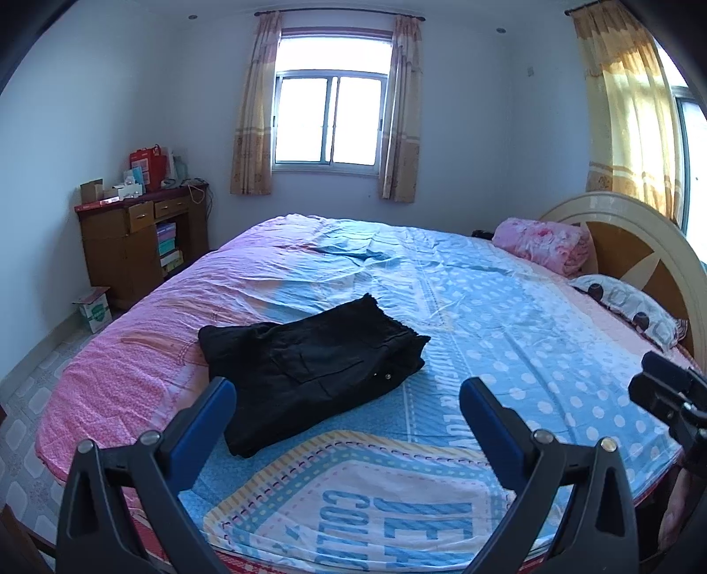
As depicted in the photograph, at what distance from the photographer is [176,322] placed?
41.9 centimetres

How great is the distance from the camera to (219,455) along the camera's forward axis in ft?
0.80

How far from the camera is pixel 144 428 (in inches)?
9.47

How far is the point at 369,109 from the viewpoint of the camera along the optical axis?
77.72 inches

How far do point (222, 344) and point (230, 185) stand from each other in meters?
2.32

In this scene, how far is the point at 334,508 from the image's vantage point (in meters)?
0.21

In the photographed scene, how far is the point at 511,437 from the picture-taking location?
0.06m

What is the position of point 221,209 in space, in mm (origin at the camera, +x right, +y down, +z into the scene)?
(-1167, -867, 2255)

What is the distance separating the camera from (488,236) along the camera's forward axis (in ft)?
6.04

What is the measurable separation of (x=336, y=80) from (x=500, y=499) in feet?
9.05

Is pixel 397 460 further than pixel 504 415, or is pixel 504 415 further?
pixel 397 460

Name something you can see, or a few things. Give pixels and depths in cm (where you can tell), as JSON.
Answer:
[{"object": "window", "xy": [332, 119]}, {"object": "patterned pillow", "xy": [628, 309]}, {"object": "folded pink blanket", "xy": [539, 243], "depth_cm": 113.1}, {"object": "headboard", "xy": [619, 220]}, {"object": "wooden desk", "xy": [142, 234], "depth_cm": 135.5}]

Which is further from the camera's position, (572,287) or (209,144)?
(209,144)

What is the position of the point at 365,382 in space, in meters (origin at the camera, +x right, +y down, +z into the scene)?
(0.026, 0.104, 0.337)

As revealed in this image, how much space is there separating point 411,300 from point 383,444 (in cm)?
40.2

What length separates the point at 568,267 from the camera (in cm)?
101.8

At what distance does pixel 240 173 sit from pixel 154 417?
2281 millimetres

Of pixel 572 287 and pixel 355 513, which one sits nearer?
pixel 355 513
